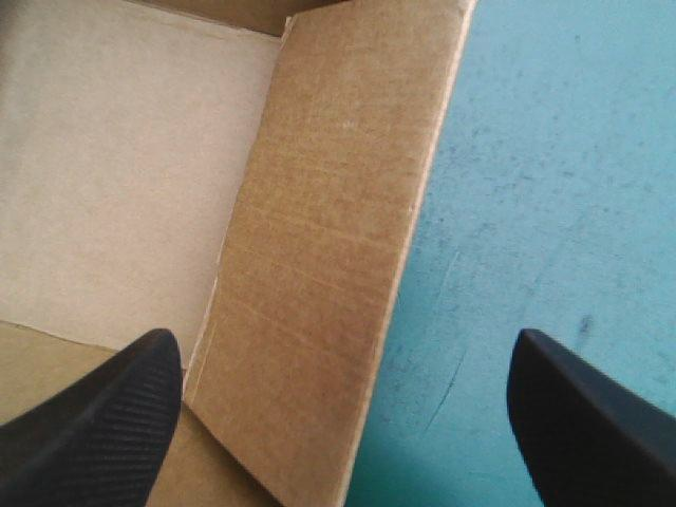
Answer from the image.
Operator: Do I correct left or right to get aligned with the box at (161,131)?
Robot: Left
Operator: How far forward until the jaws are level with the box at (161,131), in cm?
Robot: 16.9 centimetres
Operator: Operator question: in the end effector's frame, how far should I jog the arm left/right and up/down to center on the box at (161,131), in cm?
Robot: Left: 9.3 centimetres; up: 2.5 centimetres
